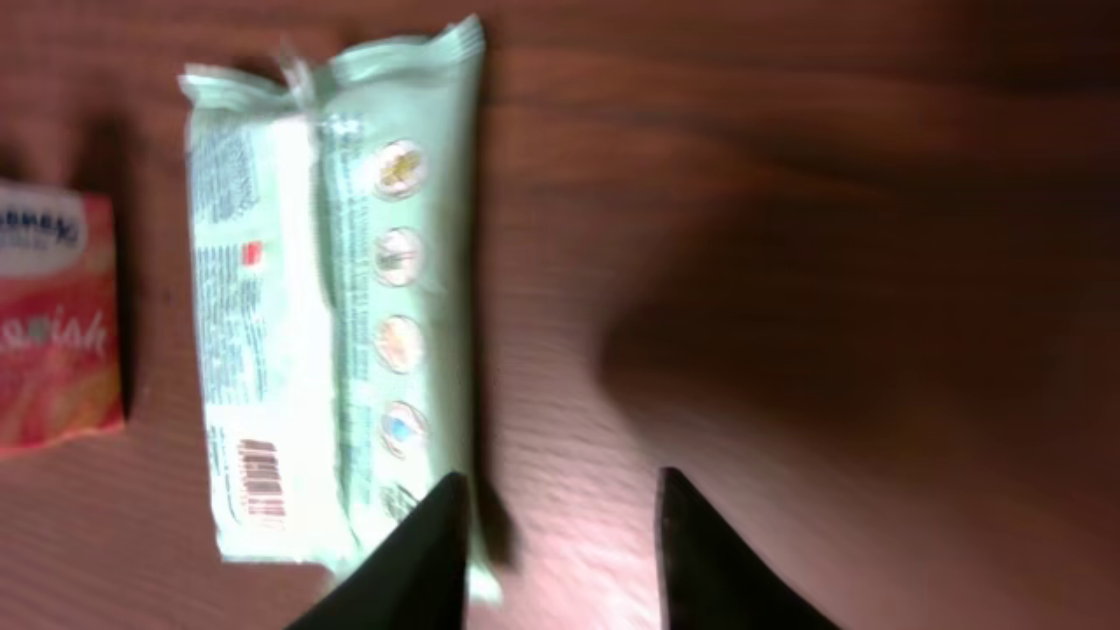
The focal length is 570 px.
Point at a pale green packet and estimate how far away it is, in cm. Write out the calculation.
Position in the image: (398, 86)
Edges: (332, 284), (467, 288)
Apparent size = √((467 − 332)² + (288 − 284)²) = 135 px
Real size ≈ 3.0 cm
Distance = focal length × real size ÷ apparent size = 570 × 3.0 ÷ 135 = 12.7 cm
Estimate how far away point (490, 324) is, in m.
0.140
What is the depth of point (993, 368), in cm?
10.8
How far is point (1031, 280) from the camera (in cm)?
10.5
